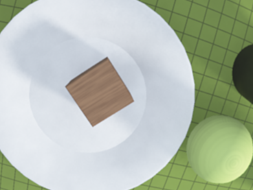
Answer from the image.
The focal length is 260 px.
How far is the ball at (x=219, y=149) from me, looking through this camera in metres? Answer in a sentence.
The photo places the ball at (x=219, y=149) at a depth of 0.209 m.
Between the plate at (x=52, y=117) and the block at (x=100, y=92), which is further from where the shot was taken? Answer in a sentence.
As for the block at (x=100, y=92) and the plate at (x=52, y=117), the farther away is the plate.
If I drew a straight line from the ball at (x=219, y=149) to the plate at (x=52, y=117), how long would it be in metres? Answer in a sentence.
The straight-line distance between the ball at (x=219, y=149) and the plate at (x=52, y=117) is 0.160 m.
